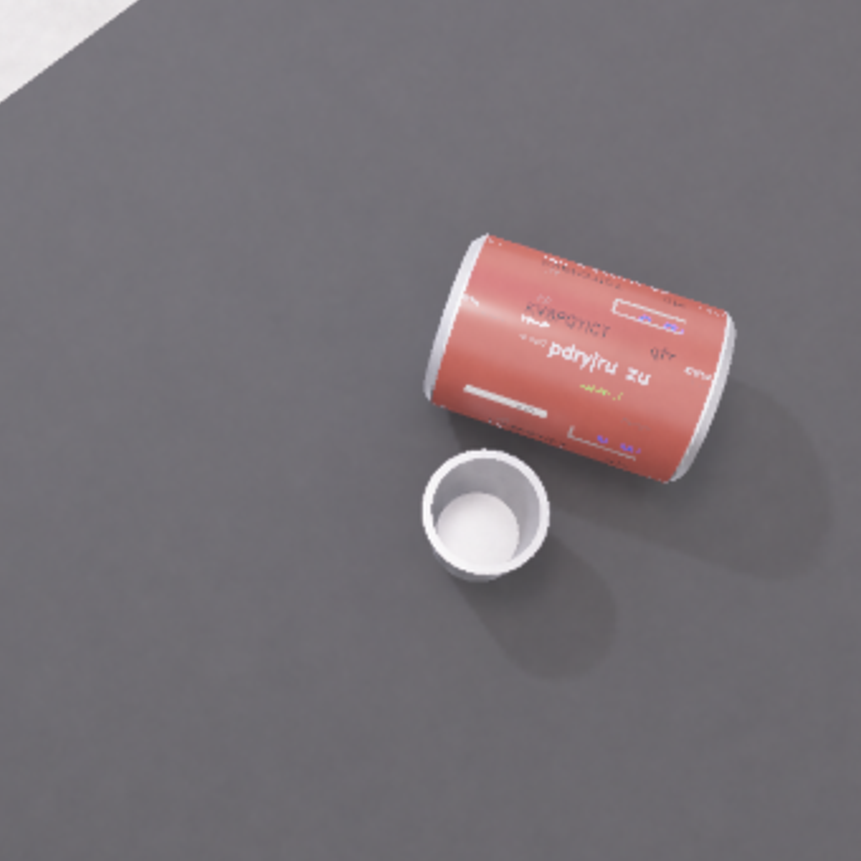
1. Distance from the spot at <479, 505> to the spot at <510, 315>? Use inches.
3.7 inches
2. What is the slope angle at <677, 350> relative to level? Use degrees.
3°
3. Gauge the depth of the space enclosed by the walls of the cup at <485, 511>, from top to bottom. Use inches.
1.8 inches
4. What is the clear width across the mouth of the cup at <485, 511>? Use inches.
1.7 inches
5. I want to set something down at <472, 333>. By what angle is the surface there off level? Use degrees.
27°
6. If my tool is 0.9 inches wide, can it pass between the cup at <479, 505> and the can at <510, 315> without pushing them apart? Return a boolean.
false
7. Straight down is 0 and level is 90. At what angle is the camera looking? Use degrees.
16°
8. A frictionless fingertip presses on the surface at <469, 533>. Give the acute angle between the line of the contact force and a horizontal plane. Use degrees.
90°
